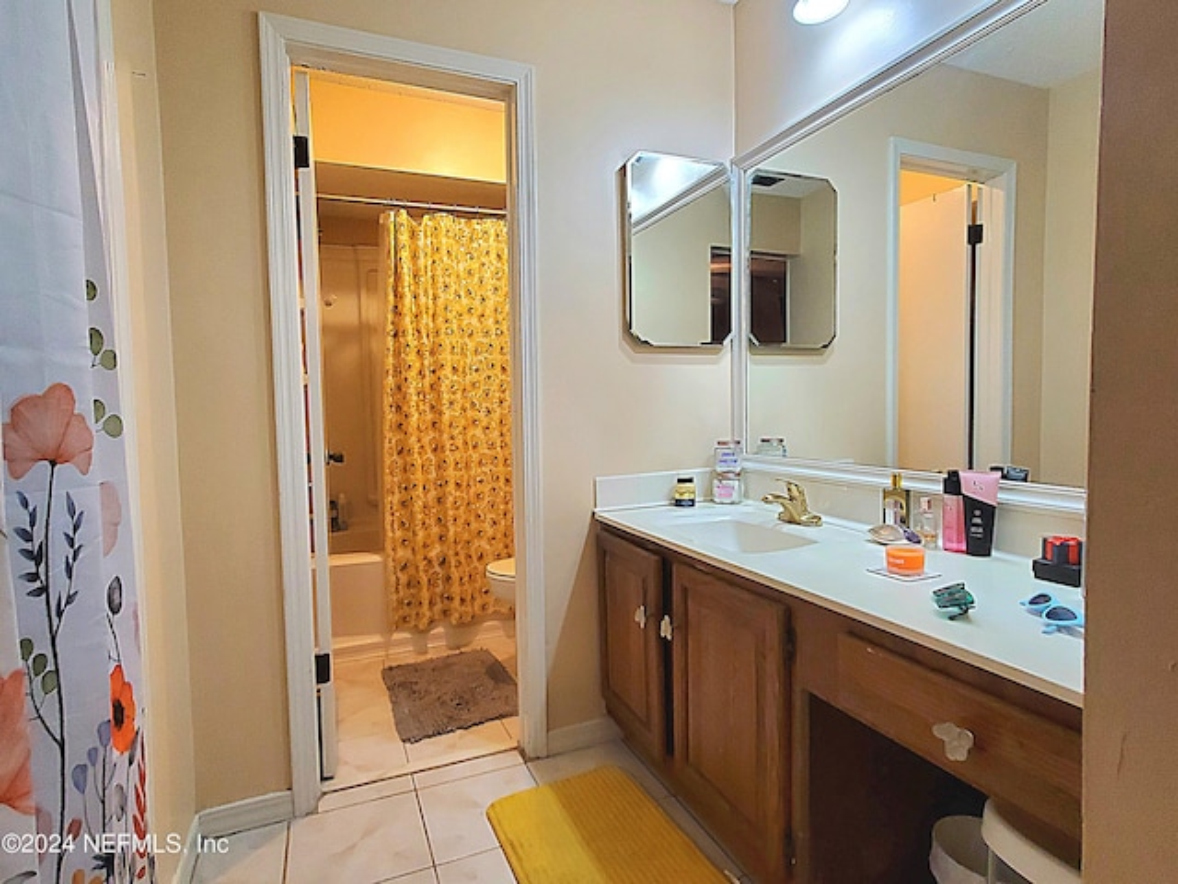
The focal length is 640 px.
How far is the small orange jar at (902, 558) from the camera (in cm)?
134.6
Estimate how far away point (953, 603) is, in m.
1.098
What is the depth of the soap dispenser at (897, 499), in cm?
172.9
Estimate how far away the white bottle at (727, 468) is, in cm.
229.1
